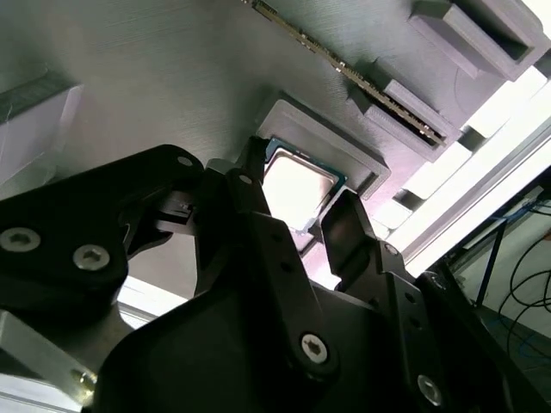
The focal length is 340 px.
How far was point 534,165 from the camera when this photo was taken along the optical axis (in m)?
0.162

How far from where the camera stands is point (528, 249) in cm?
112.7

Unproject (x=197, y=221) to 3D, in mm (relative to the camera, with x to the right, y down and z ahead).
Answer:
(-26, 6, 118)

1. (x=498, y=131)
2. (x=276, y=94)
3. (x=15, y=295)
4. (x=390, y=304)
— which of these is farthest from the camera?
(x=498, y=131)

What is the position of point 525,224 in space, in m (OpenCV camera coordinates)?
(0.789, 0.064, 1.059)

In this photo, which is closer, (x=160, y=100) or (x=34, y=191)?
(x=34, y=191)

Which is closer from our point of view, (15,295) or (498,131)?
(15,295)

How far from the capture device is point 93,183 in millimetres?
86

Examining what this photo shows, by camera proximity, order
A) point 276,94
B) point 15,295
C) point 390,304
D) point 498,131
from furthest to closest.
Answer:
point 498,131 > point 276,94 > point 390,304 > point 15,295

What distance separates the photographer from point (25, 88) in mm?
121

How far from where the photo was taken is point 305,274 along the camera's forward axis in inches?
3.30

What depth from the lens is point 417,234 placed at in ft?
0.611

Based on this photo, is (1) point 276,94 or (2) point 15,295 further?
(1) point 276,94

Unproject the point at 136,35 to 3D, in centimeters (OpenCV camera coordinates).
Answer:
(-5.1, -6.2, 12.5)

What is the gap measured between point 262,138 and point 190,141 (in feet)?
0.114

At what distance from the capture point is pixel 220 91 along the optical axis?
5.38 inches

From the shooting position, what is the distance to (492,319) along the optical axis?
1.347 m

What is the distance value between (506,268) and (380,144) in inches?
51.55

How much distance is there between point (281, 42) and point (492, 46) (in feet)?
0.227

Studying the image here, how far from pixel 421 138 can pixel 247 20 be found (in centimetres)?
7.5

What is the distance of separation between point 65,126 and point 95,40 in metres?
0.040

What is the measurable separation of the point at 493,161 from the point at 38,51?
0.201 meters

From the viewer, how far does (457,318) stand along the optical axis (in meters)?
0.096
